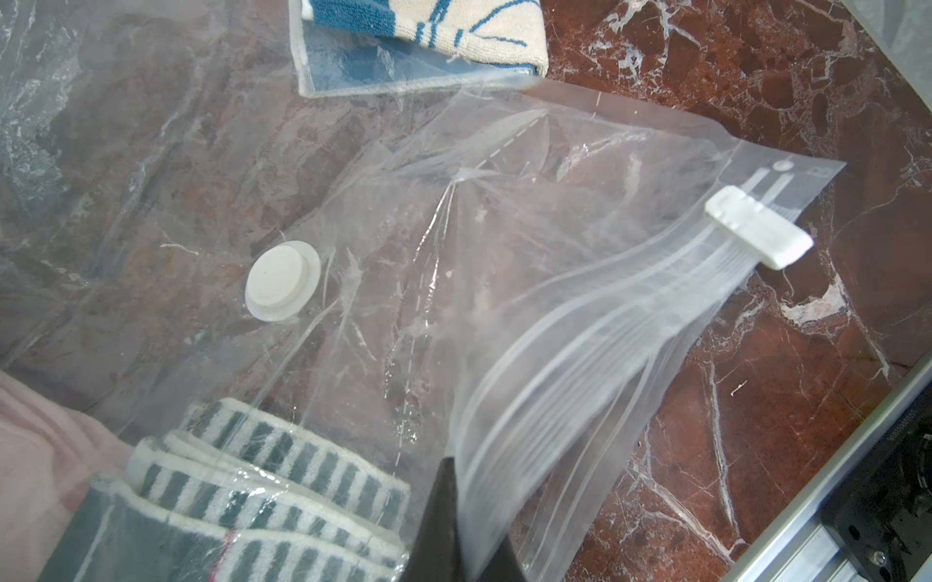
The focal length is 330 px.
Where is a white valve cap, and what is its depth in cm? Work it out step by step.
Pixel: (283, 277)
Edges: (255, 261), (309, 299)
Size in the image = √((309 − 255)² + (299 − 261)²) = 66 px
True size ≈ 4.4 cm
Depth = focal length × true size ÷ size in the image = 330 × 4.4 ÷ 66 = 22.0 cm
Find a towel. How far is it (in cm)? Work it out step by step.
Pixel: (364, 45)
Edges: (291, 48), (546, 48)
Size in the image = 546 − 291 = 255 px
True size ≈ 19.7 cm
Depth = focal length × true size ÷ size in the image = 330 × 19.7 ÷ 255 = 25.5 cm
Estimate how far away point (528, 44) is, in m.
0.238
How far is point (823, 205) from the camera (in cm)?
28.2
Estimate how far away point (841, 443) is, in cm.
25.8
